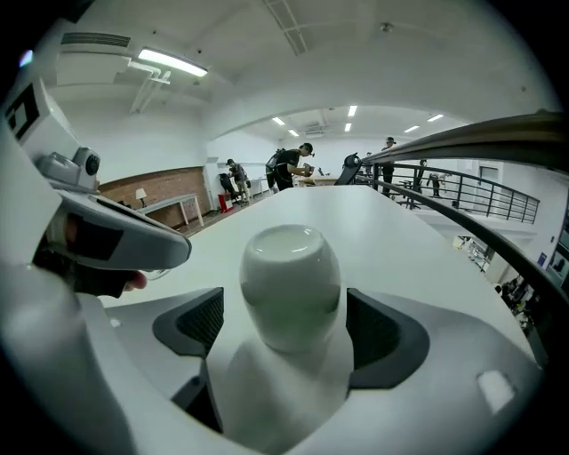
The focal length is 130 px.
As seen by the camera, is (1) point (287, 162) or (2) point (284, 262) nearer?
(2) point (284, 262)

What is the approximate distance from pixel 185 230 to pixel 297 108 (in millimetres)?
3426

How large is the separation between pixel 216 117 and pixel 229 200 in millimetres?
2272

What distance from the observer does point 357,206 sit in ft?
1.346

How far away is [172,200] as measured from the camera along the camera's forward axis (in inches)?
80.65

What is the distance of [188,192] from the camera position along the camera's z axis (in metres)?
2.976

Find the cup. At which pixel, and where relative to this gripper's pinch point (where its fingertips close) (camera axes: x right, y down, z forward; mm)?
(291, 266), offset (11, -33, -41)

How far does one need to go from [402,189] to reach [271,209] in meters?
0.678

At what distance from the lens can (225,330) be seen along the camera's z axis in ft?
0.325

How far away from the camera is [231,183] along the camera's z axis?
3.992 meters

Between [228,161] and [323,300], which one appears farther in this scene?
[228,161]

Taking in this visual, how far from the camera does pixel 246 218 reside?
420 millimetres

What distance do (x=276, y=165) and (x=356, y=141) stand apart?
5.573 meters

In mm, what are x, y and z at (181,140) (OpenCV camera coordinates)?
(-2415, -2014, 2417)

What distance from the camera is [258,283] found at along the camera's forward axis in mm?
70

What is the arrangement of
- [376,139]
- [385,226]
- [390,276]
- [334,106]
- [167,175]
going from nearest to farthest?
[390,276], [385,226], [334,106], [167,175], [376,139]

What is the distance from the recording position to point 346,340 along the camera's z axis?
80 mm

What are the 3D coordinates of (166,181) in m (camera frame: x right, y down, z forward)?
(-2.656, -0.995, 2.402)
